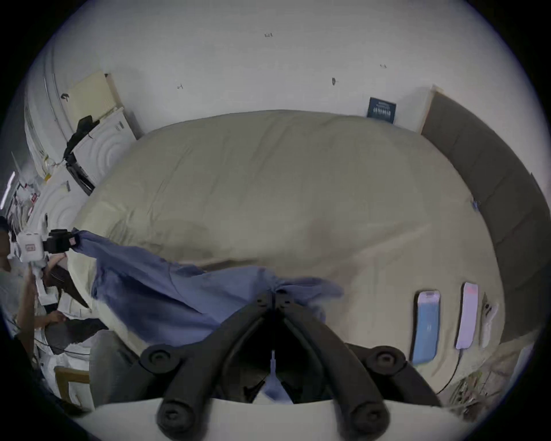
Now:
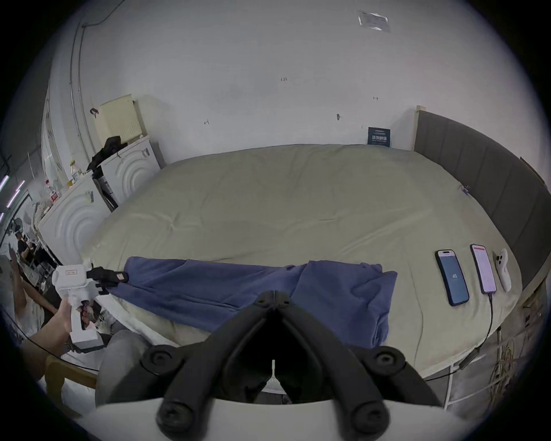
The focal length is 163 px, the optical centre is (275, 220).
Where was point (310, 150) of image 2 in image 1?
[293, 119]
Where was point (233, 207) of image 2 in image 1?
[183, 202]
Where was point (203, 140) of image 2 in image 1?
[178, 106]
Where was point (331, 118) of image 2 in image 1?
[325, 83]
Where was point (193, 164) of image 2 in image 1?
[164, 135]
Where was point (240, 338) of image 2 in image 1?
on the gripper
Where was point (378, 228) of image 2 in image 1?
[348, 254]
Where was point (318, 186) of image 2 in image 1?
[287, 175]
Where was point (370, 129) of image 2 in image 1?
[372, 100]
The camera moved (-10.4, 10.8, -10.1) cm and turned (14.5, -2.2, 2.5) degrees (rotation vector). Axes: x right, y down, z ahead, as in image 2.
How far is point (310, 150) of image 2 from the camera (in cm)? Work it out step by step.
In image 1: (293, 119)
Lens distortion: too large to triangulate
Depth ≈ 87.3 cm
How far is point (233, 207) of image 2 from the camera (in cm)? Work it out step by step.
In image 1: (183, 202)
Lens distortion: too large to triangulate
Depth ≈ 51.4 cm
